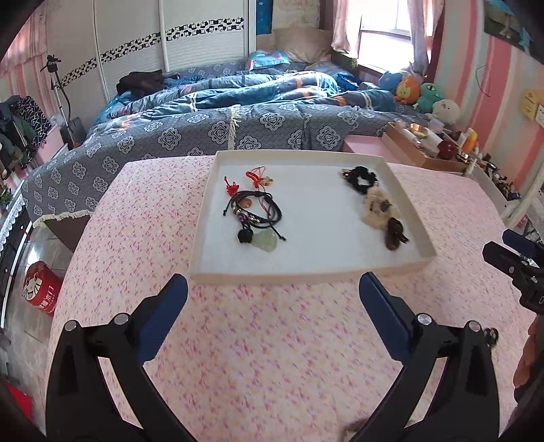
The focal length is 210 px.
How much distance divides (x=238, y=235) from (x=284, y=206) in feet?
0.300

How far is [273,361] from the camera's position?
182 millimetres

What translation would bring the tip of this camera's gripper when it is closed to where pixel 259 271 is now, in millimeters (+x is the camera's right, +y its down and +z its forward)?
(-15, 32, 121)

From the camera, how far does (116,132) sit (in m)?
0.633

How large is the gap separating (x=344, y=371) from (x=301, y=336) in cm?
6.6

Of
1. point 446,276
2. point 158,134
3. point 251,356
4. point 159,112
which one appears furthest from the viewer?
point 159,112

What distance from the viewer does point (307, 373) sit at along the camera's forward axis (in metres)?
0.172

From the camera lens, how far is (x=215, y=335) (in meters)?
0.198

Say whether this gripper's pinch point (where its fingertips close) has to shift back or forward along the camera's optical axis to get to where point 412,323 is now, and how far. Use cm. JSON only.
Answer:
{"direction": "back", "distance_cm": 6.9}

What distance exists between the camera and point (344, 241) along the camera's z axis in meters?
0.284

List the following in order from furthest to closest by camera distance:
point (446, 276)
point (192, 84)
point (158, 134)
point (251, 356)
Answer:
point (192, 84) > point (158, 134) > point (446, 276) > point (251, 356)

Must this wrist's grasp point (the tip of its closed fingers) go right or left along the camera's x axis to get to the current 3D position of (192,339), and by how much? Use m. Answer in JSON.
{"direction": "left", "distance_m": 0.087}

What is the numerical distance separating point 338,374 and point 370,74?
1.975m

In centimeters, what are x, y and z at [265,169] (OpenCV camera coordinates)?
(-1.2, -8.6, 37.8)

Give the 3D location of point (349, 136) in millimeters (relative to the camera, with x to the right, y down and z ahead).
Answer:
(275, -285, 677)

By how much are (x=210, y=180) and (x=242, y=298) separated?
192mm

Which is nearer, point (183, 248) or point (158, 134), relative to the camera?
point (183, 248)

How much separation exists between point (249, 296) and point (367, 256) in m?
0.167

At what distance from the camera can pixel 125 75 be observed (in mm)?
1677

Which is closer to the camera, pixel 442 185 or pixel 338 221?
pixel 338 221

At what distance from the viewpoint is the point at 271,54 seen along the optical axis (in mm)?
1729

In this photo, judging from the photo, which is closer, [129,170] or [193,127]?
[129,170]

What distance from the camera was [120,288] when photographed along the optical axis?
219mm

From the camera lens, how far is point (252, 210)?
31.5cm

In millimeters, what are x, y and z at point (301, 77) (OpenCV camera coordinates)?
(186, -879, 1112)

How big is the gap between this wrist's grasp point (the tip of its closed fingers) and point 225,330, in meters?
0.126

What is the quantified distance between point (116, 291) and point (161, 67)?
266.4cm
